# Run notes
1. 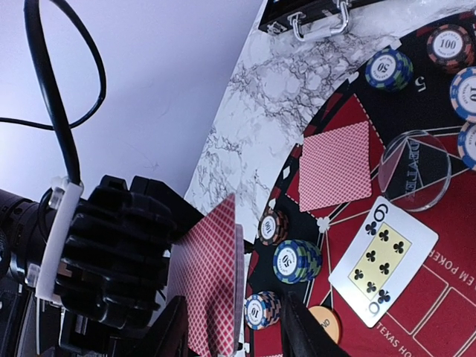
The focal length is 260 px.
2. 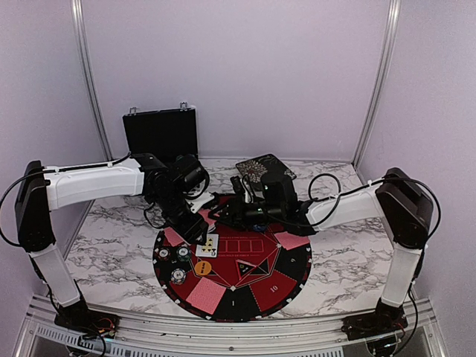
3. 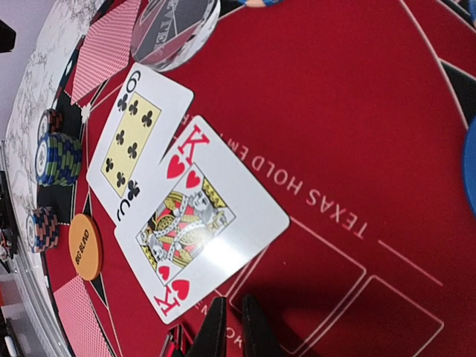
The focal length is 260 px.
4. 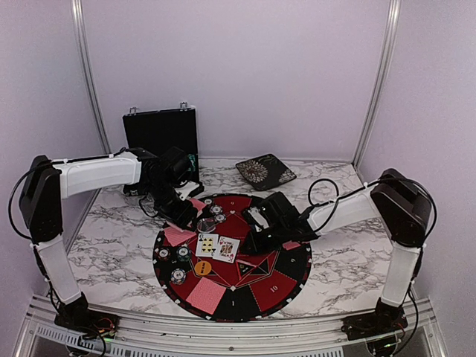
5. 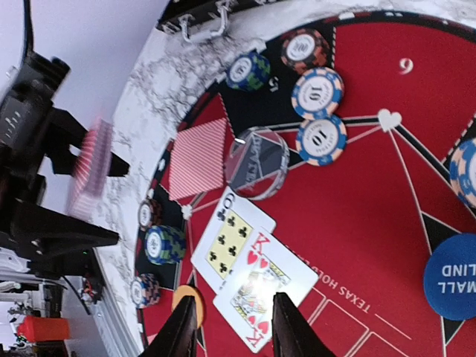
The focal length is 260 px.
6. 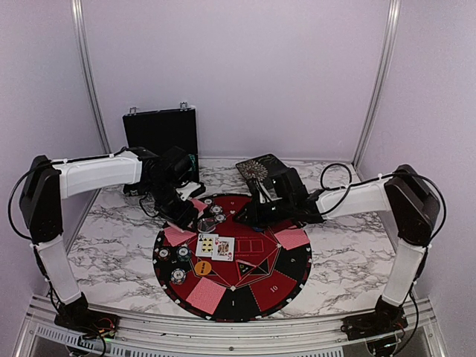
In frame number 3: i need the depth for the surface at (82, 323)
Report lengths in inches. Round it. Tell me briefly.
Estimated at 7 inches.
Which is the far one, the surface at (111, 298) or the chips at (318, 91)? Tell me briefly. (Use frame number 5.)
The surface at (111, 298) is deeper.
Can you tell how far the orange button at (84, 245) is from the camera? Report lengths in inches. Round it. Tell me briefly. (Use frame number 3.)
Roughly 6 inches.
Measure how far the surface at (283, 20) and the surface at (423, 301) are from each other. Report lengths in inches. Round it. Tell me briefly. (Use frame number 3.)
It's about 5 inches.
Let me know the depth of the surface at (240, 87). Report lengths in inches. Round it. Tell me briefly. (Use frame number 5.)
9 inches or so.
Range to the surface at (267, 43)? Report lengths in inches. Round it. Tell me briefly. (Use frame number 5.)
I'd estimate 9 inches.
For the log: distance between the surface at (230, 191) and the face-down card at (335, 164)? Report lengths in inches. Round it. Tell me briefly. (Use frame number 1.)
Around 8 inches, point to point.
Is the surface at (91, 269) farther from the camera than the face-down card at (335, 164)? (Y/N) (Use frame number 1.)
N.
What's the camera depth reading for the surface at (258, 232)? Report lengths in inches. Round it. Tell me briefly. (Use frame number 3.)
Looks like 4 inches.
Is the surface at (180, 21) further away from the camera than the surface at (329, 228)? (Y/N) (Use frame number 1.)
Y.
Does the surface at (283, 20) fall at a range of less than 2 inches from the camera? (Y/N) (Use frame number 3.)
N.
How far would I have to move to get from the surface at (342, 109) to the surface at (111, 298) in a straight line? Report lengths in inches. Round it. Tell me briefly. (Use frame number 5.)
Just about 18 inches.
